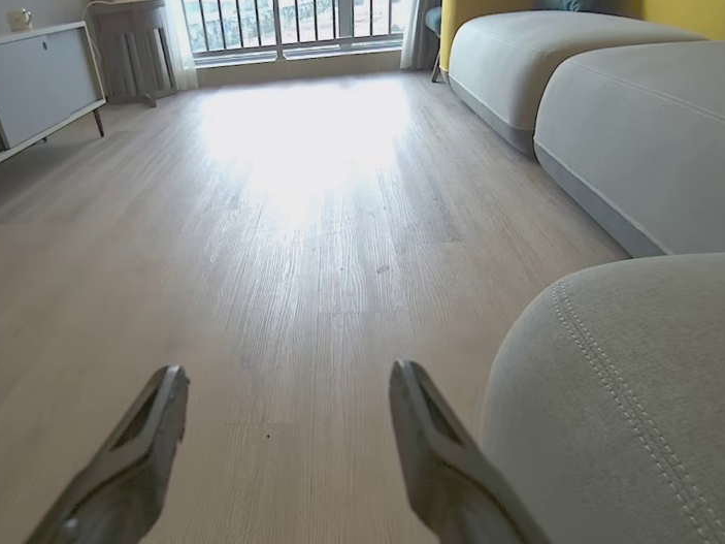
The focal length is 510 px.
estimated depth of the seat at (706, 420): 29.5 centimetres
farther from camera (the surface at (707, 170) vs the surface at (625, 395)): the surface at (707, 170)
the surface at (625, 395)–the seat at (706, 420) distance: 4.4 centimetres
